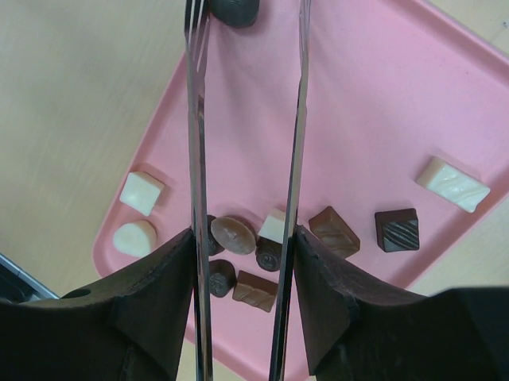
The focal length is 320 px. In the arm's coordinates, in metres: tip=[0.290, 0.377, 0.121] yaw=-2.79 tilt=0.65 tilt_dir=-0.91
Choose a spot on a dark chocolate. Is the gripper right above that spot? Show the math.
Dark chocolate: at (255, 291)
Spot straight below the gripper: (275, 191)
Gap right in the picture ≈ -0.013 m
Gap up in the picture ≈ -0.078 m
Picture right, in the arm's axes = (cos(yaw), sin(yaw)) = (cos(-2.79), sin(-2.79)) = (-0.939, -0.344)
Picture up, in the arm's axes = (-sin(yaw), cos(yaw)) = (0.344, -0.939)
Move = gap right × picture right + gap up × picture up = -0.013 × (-0.939, -0.344) + (-0.078) × (0.344, -0.939) = (-0.015, 0.078) m
Target = tip + move = (0.290, 0.377) + (-0.015, 0.078) = (0.275, 0.455) m
Distance to move = √((-0.015)² + 0.078²) = 0.079 m
Lined up (within 0.02 m)? 0.079 ≥ 0.02, so no
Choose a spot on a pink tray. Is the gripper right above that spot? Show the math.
Pink tray: at (407, 89)
Spot straight below the gripper: (275, 191)
Gap right in the picture ≈ 0.081 m
Gap up in the picture ≈ 0.067 m
Picture right, in the arm's axes = (cos(yaw), sin(yaw)) = (cos(-2.79), sin(-2.79)) = (-0.939, -0.344)
Picture up, in the arm's axes = (-sin(yaw), cos(yaw)) = (0.344, -0.939)
Move = gap right × picture right + gap up × picture up = 0.081 × (-0.939, -0.344) + 0.067 × (0.344, -0.939) = (-0.053, -0.091) m
Target = tip + move = (0.290, 0.377) + (-0.053, -0.091) = (0.237, 0.286) m
Distance to move = √((-0.053)² + (-0.091)²) = 0.105 m
Lined up (within 0.02 m)? 0.105 ≥ 0.02, so no
